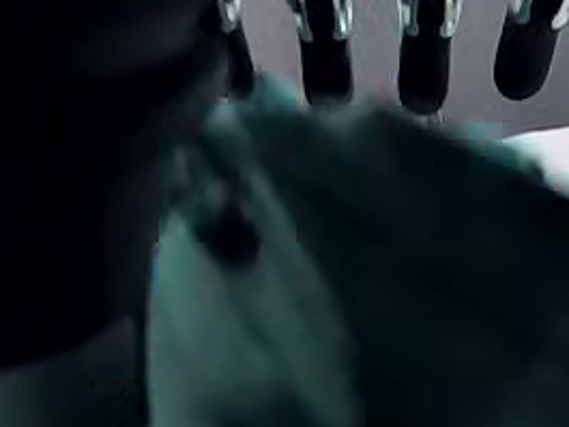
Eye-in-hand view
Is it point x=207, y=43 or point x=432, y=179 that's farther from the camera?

Point x=432, y=179.

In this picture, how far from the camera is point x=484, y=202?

Approx. 0.127 m.

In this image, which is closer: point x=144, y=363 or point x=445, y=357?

Point x=144, y=363.

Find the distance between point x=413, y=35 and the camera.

Approx. 0.186 m.

